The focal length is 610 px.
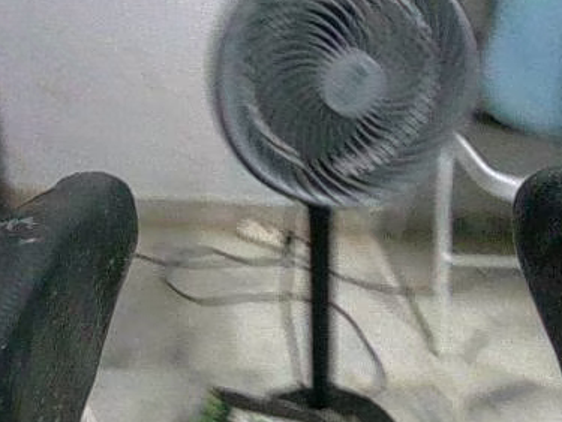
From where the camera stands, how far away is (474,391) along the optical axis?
1106 mm

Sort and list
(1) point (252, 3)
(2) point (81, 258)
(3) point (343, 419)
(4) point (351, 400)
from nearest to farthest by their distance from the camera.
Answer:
(2) point (81, 258) < (1) point (252, 3) < (3) point (343, 419) < (4) point (351, 400)

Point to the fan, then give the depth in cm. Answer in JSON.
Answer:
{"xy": [345, 74], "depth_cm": 57.4}

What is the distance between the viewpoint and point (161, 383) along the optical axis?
108.7cm

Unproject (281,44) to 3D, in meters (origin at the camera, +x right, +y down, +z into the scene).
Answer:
(0.000, -0.159, 0.572)

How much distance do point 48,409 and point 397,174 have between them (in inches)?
22.73

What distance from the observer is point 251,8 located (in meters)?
0.549

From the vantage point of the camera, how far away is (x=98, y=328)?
88 mm

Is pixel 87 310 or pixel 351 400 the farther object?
pixel 351 400

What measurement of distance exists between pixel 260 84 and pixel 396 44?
0.139m

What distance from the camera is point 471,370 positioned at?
3.777 ft

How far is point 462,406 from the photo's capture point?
107.8 cm

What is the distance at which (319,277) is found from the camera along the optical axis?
81.3 cm

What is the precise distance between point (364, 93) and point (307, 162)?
0.300 ft

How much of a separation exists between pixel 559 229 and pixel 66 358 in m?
0.068

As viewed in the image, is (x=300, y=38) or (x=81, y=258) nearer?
(x=81, y=258)

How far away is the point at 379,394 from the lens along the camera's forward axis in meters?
1.088

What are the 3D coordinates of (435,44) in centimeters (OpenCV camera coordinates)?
(15.2, -16.4, 58.9)
